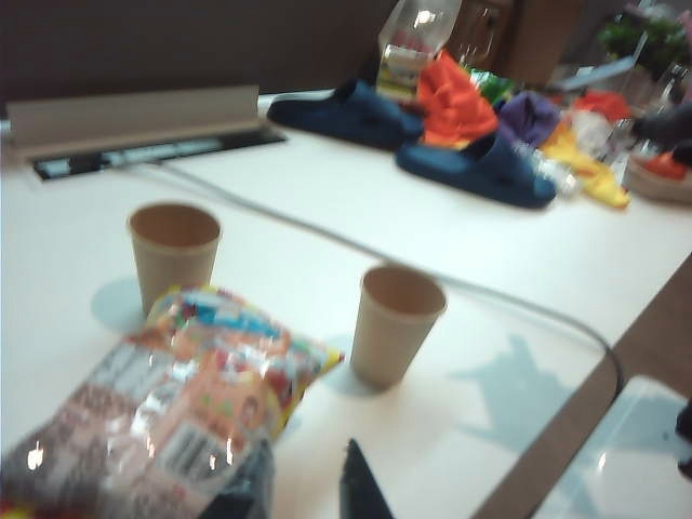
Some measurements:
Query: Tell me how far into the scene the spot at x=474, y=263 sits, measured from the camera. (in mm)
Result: 650 millimetres
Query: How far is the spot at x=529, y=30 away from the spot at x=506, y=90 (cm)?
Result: 38.9 centimetres
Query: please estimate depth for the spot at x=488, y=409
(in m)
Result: 0.452 metres
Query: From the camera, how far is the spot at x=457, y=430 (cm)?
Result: 42.5 centimetres
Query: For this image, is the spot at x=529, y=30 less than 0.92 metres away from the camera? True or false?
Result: false
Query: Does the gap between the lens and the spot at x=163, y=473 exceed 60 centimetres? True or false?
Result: false
